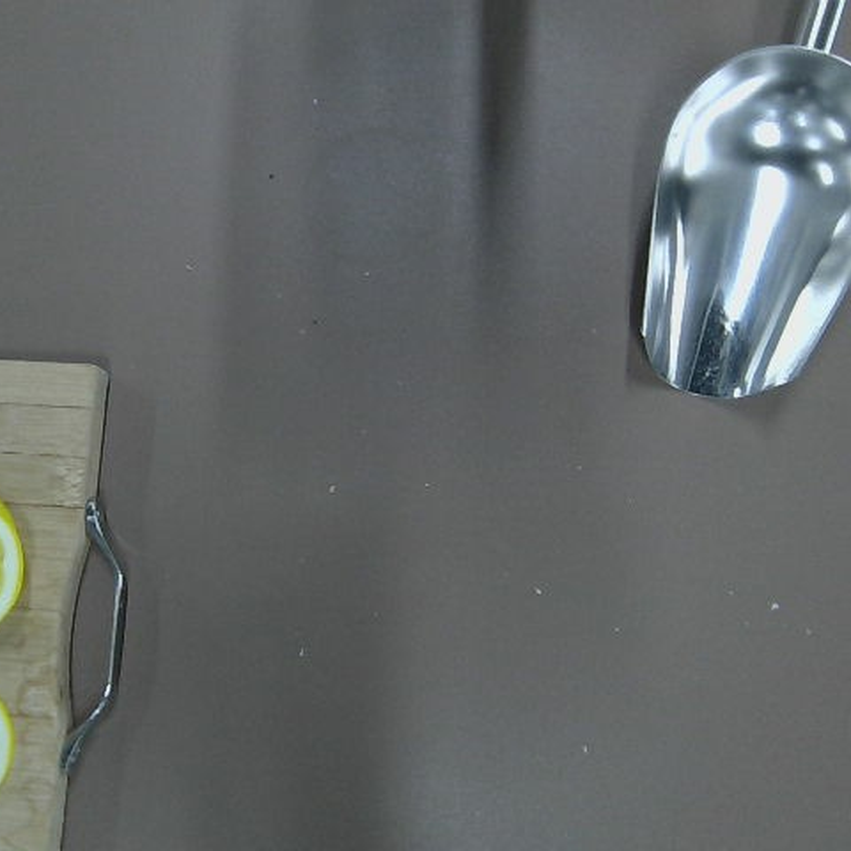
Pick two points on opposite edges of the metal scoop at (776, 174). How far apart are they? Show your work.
Physical size ≈ 15.2 cm
Edge pixels: (672, 384), (835, 57)
Apparent size = √((835 − 672)² + (384 − 57)²) = 365 px
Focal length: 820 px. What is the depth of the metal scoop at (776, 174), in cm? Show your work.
Distance from the camera = focal length × physical size ÷ apparent size = 820 × 15.2 ÷ 365 = 34.1 cm
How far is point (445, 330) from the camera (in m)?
0.386
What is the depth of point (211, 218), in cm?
39.8
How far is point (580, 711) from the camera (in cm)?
35.9
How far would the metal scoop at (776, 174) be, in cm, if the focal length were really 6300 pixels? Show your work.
Distance from the camera = focal length × physical size ÷ apparent size = 6300 × 15.2 ÷ 365 = 262.4 cm
